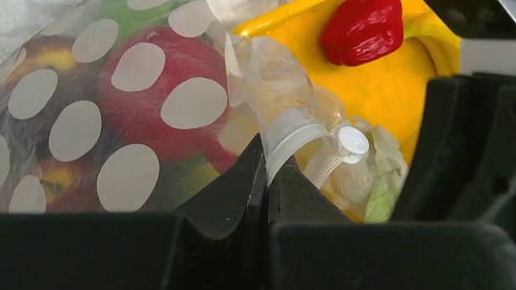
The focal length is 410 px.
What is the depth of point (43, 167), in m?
0.173
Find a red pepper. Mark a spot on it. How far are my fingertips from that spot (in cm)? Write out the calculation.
Where the fingertips would meet: at (269, 149), depth ≈ 14.9 cm
Red pepper: at (364, 30), depth ≈ 42.2 cm
Forward = object depth − fingertip depth = 42.2 − 14.9 = 27.3 cm
Right of the fingertips ≈ 8.6 cm
Down from the fingertips ≈ -8.8 cm
Straight-line distance = √(forward² + right² + down²) = √(27.3² + 8.6² + (-8.8)²) = 29.9 cm
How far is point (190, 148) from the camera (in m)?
0.156
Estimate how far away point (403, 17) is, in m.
0.532
